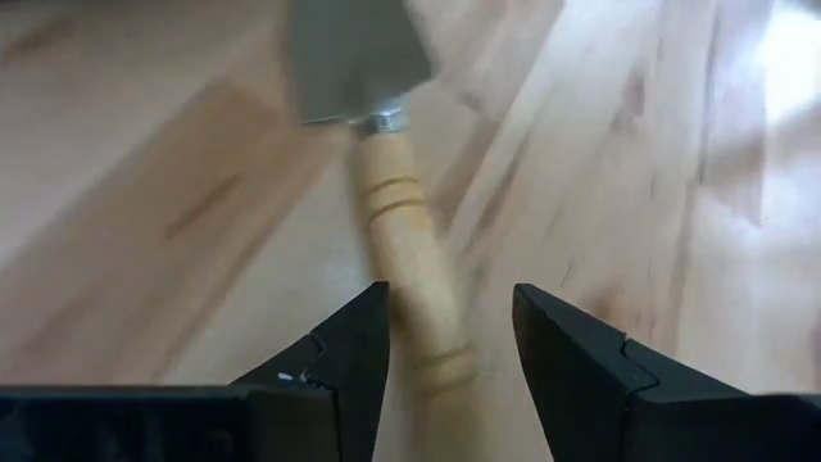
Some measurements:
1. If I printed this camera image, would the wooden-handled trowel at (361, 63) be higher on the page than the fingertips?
yes
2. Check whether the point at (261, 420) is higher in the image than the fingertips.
no
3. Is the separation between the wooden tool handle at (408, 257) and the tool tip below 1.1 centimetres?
no
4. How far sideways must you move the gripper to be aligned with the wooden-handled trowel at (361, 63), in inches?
left 1
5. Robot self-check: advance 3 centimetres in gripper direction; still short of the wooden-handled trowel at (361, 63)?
yes
